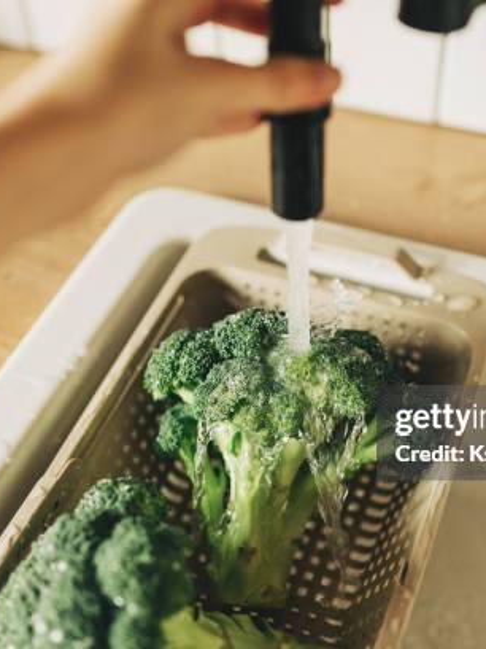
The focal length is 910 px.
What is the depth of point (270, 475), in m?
0.703
